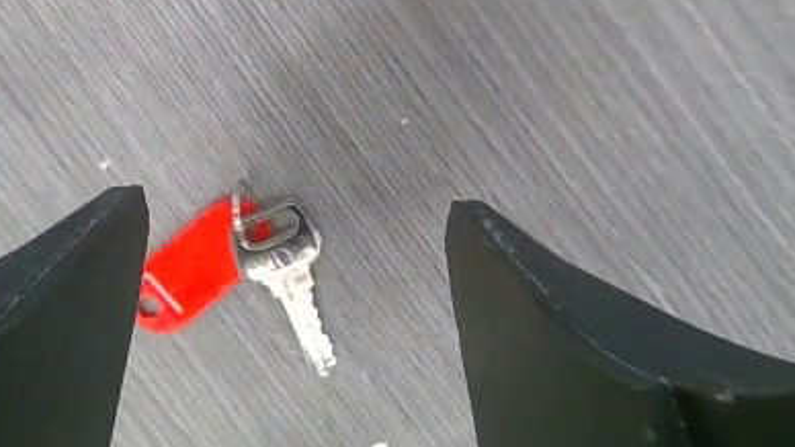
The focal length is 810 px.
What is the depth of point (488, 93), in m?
0.219
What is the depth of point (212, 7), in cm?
22.2
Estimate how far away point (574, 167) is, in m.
0.220
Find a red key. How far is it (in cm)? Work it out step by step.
Location: (191, 269)
Endpoints: (168, 242), (216, 301)
Size in the image = sqrt((216 - 168)^2 + (301 - 242)^2) = 76 px
True size: about 2.1 cm
Distance = focal length * true size / size in the image = 810 * 2.1 / 76 = 22.4 cm
